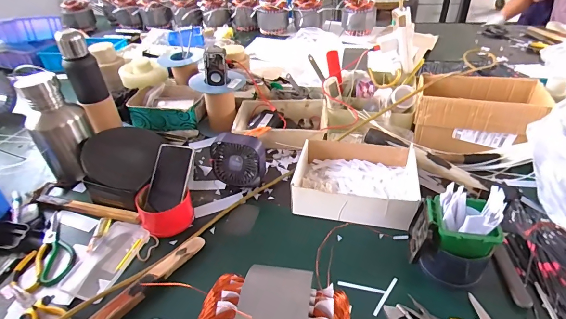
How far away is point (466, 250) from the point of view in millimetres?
524

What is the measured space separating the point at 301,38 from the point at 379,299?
795 millimetres

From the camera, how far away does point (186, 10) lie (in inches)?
62.52

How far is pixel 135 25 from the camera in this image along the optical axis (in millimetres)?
1682

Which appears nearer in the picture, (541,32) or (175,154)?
(175,154)

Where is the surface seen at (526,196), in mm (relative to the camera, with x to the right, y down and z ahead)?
(499, 76, 697)

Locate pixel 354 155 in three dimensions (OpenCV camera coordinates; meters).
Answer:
(0.166, -0.008, 0.793)

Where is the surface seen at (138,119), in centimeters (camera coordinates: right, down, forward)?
(-40.4, -11.1, 95.6)

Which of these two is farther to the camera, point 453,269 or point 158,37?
point 158,37

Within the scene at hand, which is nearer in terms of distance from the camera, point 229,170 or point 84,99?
point 229,170

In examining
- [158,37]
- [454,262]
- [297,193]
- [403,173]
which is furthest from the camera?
[158,37]

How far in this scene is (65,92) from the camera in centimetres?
75.6

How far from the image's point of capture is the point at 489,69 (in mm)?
1187

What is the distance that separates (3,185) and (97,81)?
1.039ft

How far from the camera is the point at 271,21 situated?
5.091ft

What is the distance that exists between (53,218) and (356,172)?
0.635m

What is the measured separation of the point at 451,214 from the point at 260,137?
0.469 metres

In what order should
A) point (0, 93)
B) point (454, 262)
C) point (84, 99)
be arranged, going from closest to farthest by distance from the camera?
point (454, 262), point (84, 99), point (0, 93)

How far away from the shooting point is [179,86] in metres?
1.085

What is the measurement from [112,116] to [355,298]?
2.315 feet

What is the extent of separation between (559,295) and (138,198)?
2.403ft

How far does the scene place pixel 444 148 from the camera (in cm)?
82.5

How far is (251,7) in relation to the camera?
1.559m
